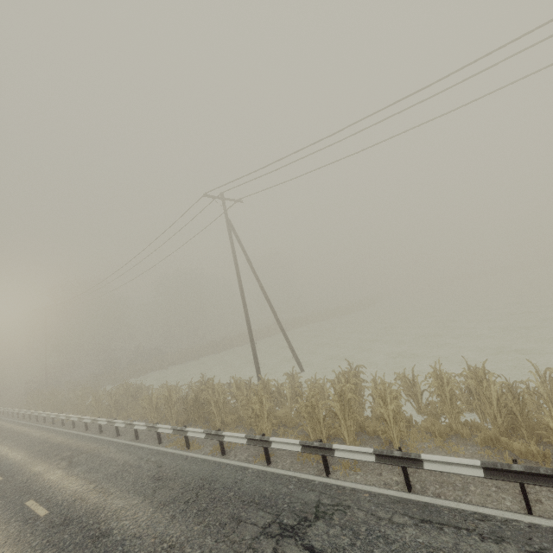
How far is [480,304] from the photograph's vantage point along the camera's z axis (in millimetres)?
31047

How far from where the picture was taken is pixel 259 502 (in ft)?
21.2

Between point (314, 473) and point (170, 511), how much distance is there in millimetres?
3730

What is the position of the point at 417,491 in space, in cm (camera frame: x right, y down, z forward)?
(303, 460, 593)

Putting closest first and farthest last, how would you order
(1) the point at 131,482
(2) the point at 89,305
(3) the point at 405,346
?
1. (1) the point at 131,482
2. (3) the point at 405,346
3. (2) the point at 89,305

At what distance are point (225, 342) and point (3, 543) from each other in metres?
34.0

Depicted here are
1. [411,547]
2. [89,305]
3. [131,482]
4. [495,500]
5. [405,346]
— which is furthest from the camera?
[89,305]

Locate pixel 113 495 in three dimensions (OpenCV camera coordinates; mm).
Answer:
(-4809, 6467, 8164)

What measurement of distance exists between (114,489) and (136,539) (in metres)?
3.07

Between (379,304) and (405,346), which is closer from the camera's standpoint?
(405,346)

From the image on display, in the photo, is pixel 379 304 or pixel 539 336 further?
pixel 379 304

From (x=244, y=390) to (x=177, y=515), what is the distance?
5.82 m

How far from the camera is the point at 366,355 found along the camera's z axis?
822 inches

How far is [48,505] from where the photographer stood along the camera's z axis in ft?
27.8

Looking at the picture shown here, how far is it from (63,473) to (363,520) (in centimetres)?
1137

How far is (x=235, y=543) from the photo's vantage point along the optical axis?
5426 mm

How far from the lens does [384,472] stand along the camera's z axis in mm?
6820

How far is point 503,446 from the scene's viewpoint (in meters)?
6.25

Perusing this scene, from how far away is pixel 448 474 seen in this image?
6254 millimetres

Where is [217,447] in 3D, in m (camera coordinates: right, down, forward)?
(-2.17, 6.26, 10.14)

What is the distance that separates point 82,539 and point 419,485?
794 centimetres

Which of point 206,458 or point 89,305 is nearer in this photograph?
point 206,458
